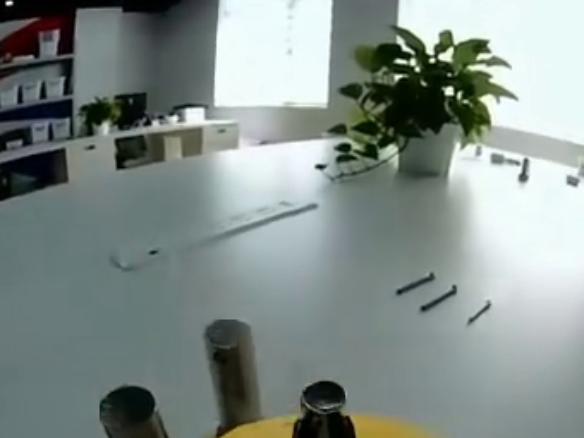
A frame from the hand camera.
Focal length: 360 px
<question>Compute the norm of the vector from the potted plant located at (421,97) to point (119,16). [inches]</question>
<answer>Around 219.6 in</answer>
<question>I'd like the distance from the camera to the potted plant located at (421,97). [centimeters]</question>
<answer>Around 72.6 cm</answer>
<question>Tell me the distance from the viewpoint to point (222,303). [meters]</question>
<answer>Around 0.275 m</answer>
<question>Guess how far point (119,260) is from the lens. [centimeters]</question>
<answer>Around 34.8 cm</answer>
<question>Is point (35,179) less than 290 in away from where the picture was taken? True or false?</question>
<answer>True</answer>
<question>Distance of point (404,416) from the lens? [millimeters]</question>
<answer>Around 163 mm</answer>
